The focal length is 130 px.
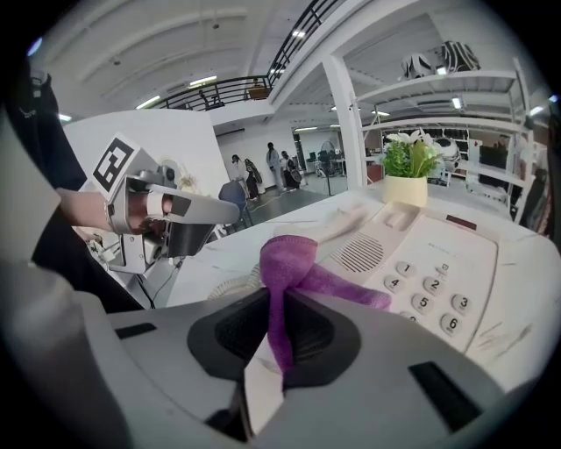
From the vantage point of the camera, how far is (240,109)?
9.404ft

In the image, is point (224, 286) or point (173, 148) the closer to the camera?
point (224, 286)

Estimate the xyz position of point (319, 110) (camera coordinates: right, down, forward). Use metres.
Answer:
(1.387, -3.837, 3.621)

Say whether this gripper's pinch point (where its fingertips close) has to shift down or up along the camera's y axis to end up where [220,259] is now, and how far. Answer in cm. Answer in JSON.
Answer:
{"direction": "down", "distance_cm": 3.0}

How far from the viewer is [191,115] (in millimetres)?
1499

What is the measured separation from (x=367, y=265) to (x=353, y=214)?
14.5cm

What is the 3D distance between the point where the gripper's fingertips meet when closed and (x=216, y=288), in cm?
11.9

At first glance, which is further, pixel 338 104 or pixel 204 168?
pixel 204 168

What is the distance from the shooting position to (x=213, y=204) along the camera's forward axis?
0.429 ft

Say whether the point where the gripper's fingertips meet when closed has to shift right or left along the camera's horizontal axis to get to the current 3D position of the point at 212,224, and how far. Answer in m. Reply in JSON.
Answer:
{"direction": "left", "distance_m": 0.067}

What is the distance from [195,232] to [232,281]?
0.090 metres

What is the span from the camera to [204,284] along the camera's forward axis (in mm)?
206

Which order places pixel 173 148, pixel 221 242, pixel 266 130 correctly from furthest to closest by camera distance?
pixel 266 130 > pixel 173 148 > pixel 221 242

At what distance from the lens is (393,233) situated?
0.123 meters

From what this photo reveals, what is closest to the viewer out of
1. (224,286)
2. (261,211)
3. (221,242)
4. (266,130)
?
(224,286)

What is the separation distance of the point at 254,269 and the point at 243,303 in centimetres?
10.9

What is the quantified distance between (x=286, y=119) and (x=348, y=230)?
219.60 inches

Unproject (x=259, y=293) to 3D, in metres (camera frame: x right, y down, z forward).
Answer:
(-0.014, 0.051, 0.087)

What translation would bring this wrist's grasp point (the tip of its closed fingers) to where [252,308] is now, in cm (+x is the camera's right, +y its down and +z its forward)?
(-1.0, 0.4, -2.8)

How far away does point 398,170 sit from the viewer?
0.249 m

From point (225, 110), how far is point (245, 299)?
4.280 metres

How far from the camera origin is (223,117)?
110.95 inches

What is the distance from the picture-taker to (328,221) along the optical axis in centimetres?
31.1

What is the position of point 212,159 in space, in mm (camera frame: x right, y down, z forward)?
(-1064, -1009, 1874)

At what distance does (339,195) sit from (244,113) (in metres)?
3.963

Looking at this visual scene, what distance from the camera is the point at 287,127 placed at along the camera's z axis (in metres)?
4.383

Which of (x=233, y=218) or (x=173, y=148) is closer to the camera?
(x=233, y=218)
